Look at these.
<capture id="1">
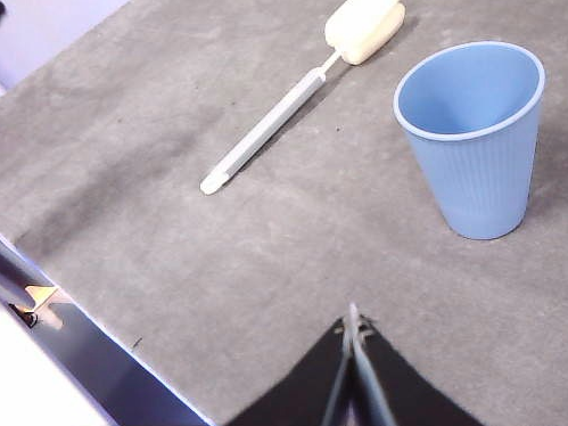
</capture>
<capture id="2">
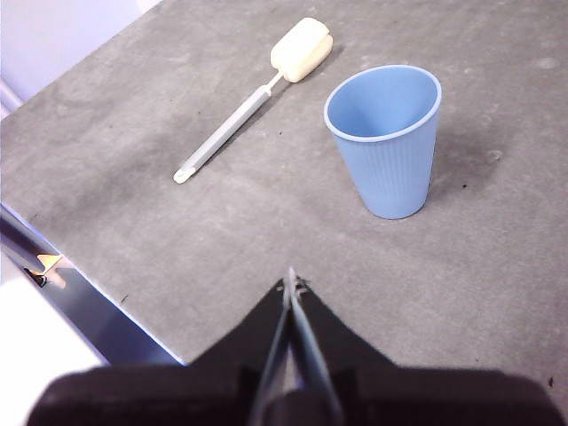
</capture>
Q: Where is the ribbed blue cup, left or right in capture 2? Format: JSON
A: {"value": "right"}
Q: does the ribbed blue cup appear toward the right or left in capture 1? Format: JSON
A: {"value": "right"}
